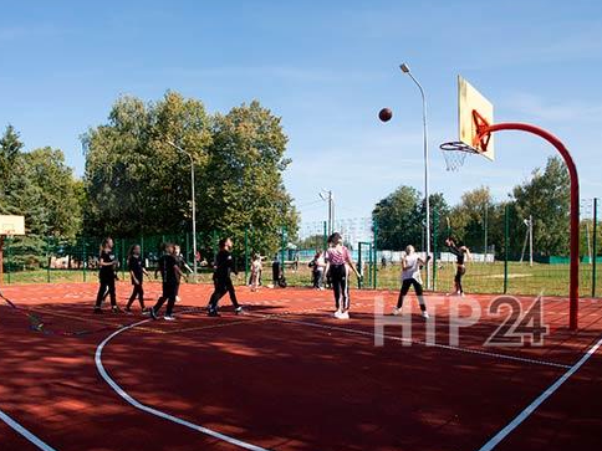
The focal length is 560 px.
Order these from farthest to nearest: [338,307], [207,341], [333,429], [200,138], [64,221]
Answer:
1. [64,221]
2. [200,138]
3. [338,307]
4. [207,341]
5. [333,429]

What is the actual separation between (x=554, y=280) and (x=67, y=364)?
1180 inches

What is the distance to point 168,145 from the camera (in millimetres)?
49718

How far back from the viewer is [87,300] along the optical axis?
19.6 meters

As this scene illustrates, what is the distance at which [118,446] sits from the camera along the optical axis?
14.7 ft

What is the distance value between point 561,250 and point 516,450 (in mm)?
74947

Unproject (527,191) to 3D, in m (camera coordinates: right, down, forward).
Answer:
(31.79, -4.72, 83.38)

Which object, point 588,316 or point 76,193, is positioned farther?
point 76,193

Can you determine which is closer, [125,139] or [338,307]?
[338,307]

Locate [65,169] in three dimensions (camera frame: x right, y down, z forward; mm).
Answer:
(-27735, -6621, 63283)

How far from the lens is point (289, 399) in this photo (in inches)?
240

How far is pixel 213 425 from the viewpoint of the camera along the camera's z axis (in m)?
5.12

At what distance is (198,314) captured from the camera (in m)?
14.2

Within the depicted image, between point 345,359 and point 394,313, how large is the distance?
6.21 metres

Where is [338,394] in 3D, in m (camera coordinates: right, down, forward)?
(0.41, 1.90, 6.33)

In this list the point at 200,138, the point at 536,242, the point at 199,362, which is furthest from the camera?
the point at 536,242

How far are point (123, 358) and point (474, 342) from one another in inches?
232

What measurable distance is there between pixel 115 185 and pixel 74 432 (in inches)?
2081

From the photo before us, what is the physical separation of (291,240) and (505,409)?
2725 centimetres

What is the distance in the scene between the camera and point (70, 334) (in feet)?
33.8

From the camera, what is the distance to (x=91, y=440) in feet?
15.1

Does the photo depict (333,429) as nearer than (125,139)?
Yes

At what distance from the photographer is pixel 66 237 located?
57913 mm
